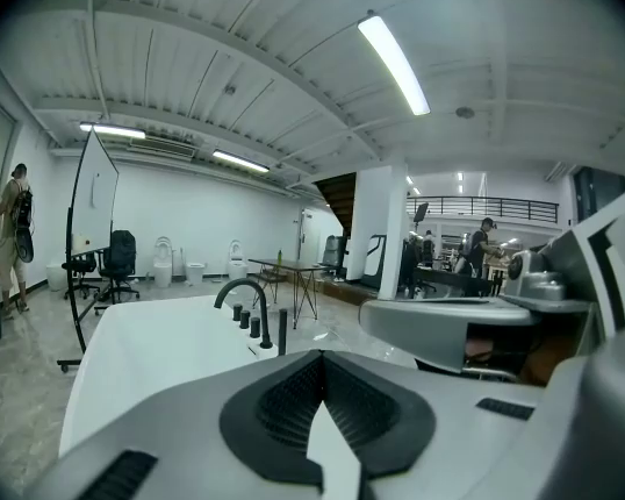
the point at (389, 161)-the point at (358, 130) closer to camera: The point at (358, 130).
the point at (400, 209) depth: 2.7 metres.
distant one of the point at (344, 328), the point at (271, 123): The point at (271, 123).
